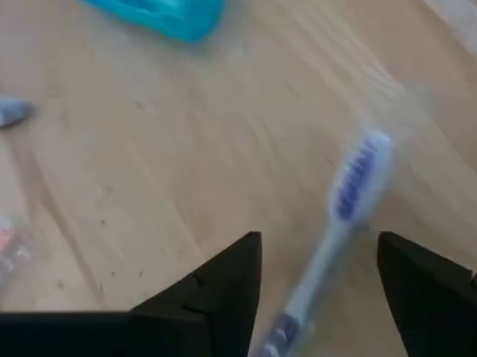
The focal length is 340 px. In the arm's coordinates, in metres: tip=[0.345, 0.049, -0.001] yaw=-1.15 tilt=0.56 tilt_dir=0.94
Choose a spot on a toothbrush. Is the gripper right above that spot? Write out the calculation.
Toothbrush: at (362, 176)
Where the gripper would land: (320, 245)
Error right in the picture ≈ 0.014 m
Error up in the picture ≈ 0.021 m
Picture right, in the arm's axes = (cos(yaw), sin(yaw)) = (cos(-1.15), sin(-1.15)) = (0.408, -0.913)
Picture up, in the arm's axes = (-sin(yaw), cos(yaw)) = (0.913, 0.408)
Move = error right × picture right + error up × picture up = 0.014 × (0.408, -0.913) + 0.021 × (0.913, 0.408) = (0.025, -0.004) m
New position = tip + move = (0.345, 0.049) + (0.025, -0.004) = (0.370, 0.045) m
Length of the move = √(0.025² + (-0.004)²) = 0.025 m
Lined up (within 0.02 m)? 0.025 ≥ 0.02, so no
